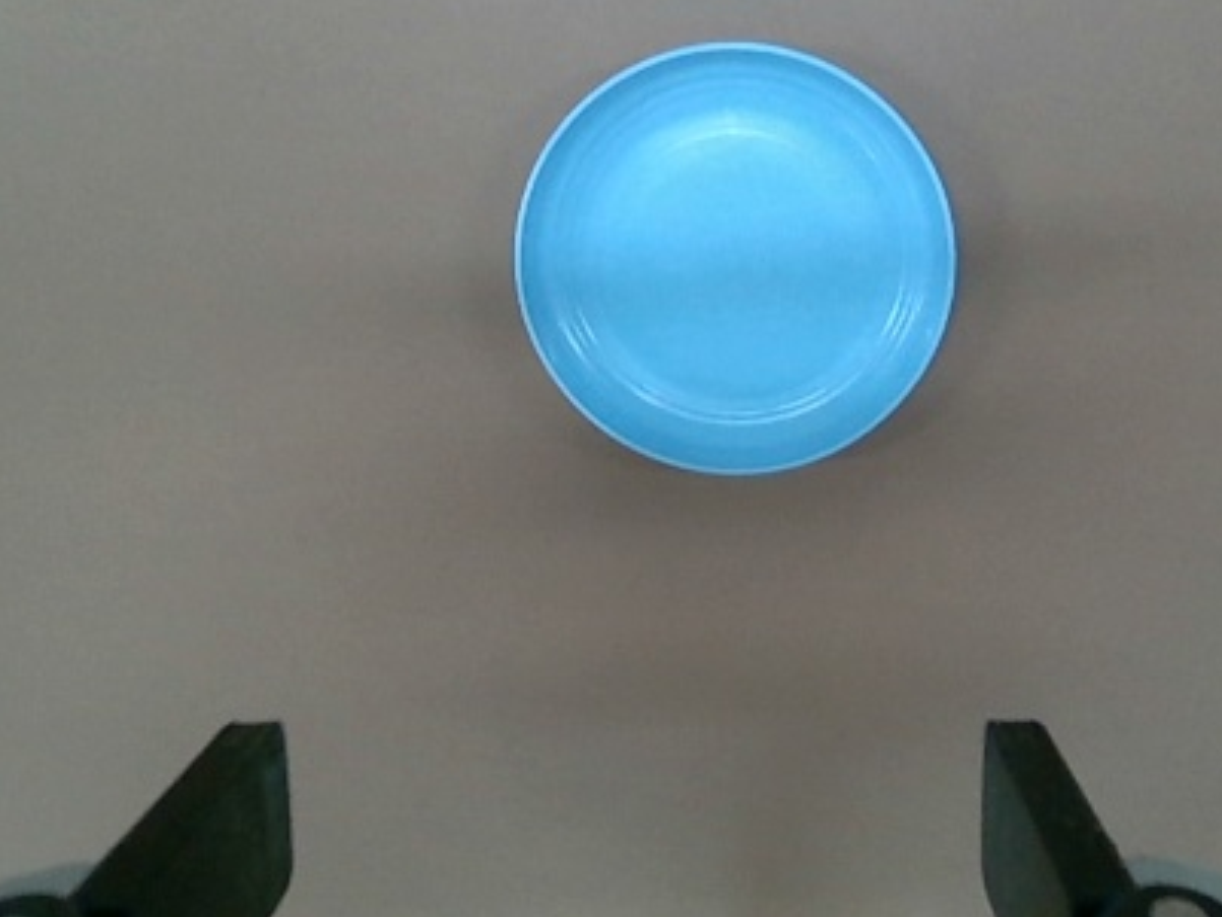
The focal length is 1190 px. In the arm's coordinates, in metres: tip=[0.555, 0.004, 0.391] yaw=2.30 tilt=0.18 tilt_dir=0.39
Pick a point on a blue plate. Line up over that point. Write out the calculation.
Blue plate: at (735, 233)
Going straight down, the gripper lands at: (741, 218)
Offset right in the image ≈ -0.002 m
Offset up in the image ≈ -0.007 m
Image right, in the arm's axes = (cos(yaw), sin(yaw)) = (cos(2.30), sin(2.30)) = (-0.666, 0.746)
Image up, in the arm's axes = (-sin(yaw), cos(yaw)) = (-0.746, -0.666)
Move = offset right × image right + offset up × image up = -0.002 × (-0.666, 0.746) + (-0.007) × (-0.746, -0.666) = (0.007, 0.003) m
Target = tip + move = (0.555, 0.004) + (0.007, 0.003) = (0.562, 0.007) m
Length of the move = √(0.007² + 0.003²) = 0.008 m
Lined up already (within 0.02 m)? 0.008 < 0.02, so yes
